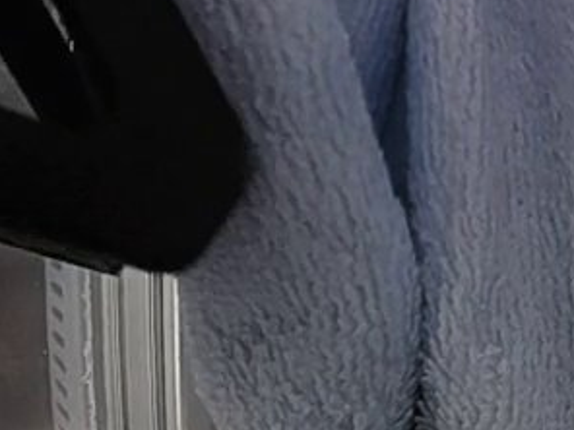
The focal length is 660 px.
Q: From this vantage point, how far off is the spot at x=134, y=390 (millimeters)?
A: 206 millimeters
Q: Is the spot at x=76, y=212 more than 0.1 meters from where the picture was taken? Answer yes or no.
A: no
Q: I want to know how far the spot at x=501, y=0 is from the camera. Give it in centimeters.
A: 8.1 centimeters
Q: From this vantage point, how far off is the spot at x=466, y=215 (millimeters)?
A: 81 millimeters
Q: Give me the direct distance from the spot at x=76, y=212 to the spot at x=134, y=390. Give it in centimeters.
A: 16.1 centimeters
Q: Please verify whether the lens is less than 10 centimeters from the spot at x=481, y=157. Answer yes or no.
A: yes
